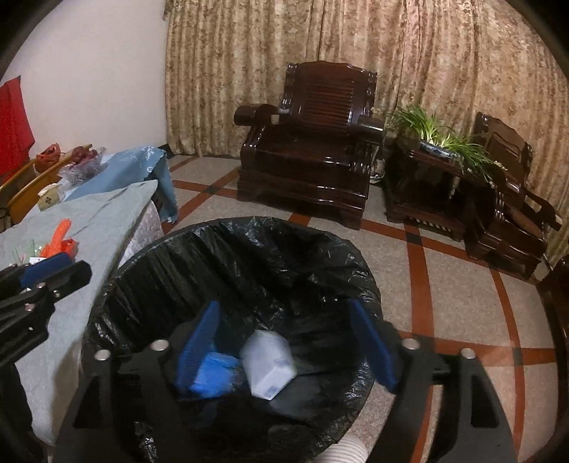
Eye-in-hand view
> The black bag near (249, 256) — depth? A rough figure will do. Tell me briefly.
About 333 mm from the camera.
> How far back from the lens is the grey-blue cloth near (107, 217)? A rough figure will do. Answer in a sentence.
The camera is 382 mm from the grey-blue cloth near (107, 217).
> At what distance from the camera does the point at (310, 216) appear? A rough figure will do. Answer in a sentence.
It's 1301 mm away.
> How far is the black bag near (249, 256) away from the grey-blue cloth near (107, 217)? A rough figure will do. Tell me briefly.
Somewhere around 369 mm.
> Distance of the point at (230, 64) from the lens? A rough figure will do. Tell me briefly.
About 1542 mm.
